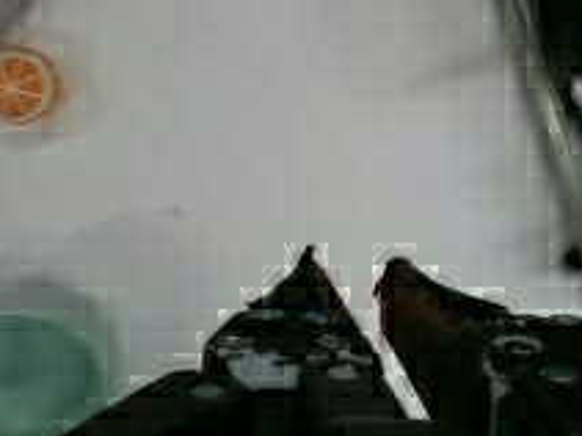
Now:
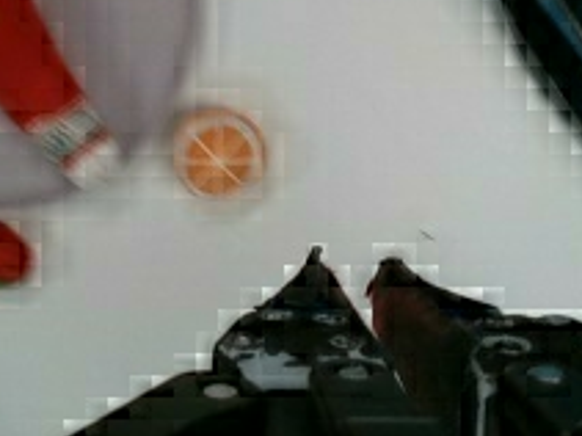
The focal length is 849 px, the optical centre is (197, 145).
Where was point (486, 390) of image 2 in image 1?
on the gripper
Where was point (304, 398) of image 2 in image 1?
on the gripper
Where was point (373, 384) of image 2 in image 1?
on the gripper
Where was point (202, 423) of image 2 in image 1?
on the gripper
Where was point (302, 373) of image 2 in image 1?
on the gripper
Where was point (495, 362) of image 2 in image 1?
on the gripper
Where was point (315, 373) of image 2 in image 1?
on the gripper
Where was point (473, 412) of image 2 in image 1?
on the gripper
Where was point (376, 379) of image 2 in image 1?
on the gripper
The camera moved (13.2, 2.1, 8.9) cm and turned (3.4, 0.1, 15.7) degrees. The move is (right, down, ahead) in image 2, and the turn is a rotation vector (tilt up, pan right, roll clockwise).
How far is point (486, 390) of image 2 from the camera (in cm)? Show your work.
Match in image 1: it moves with the camera, so can't triangulate
Estimated depth ≈ 11.9 cm
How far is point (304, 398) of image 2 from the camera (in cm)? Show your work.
Match in image 1: it moves with the camera, so can't triangulate
Estimated depth ≈ 11.4 cm
